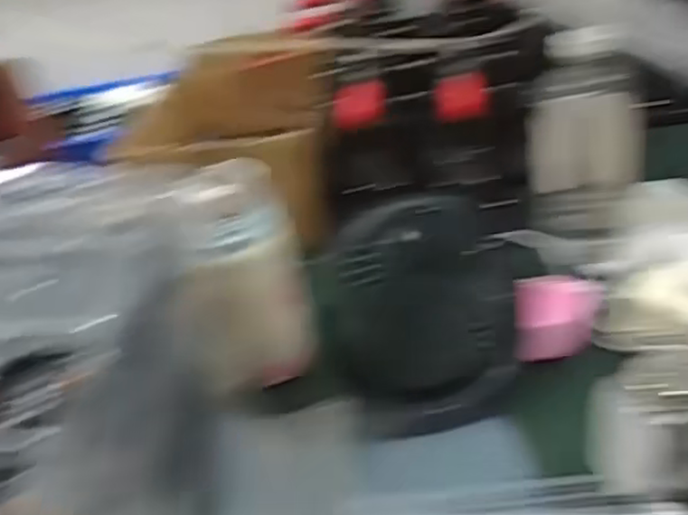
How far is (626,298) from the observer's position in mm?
576

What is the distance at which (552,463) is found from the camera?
1.953 ft

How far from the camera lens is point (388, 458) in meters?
0.525

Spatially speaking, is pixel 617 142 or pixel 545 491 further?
pixel 617 142

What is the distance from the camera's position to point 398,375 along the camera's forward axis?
1.739 ft

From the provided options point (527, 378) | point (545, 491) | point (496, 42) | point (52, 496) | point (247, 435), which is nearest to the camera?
point (52, 496)

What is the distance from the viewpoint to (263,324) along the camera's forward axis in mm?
548

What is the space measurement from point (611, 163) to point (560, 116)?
0.068m

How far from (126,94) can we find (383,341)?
718 mm

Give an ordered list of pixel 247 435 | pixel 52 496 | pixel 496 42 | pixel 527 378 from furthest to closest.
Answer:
pixel 496 42, pixel 527 378, pixel 247 435, pixel 52 496

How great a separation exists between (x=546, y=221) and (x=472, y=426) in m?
0.289

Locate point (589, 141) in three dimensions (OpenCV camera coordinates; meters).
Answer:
(0.237, -0.112, 0.637)

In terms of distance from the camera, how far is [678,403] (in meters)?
0.430

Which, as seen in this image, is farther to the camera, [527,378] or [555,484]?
[527,378]

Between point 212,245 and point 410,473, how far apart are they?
22.9 centimetres

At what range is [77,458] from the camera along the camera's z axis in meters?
0.323

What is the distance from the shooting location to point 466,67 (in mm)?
680

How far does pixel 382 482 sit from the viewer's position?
1.685ft

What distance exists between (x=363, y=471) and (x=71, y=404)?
0.865ft

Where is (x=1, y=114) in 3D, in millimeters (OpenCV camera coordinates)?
(-451, -189, 884)

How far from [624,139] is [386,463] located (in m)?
0.374

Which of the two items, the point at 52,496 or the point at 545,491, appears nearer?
the point at 52,496

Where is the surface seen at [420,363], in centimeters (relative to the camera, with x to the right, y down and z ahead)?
(6.0, 8.3, 52.7)
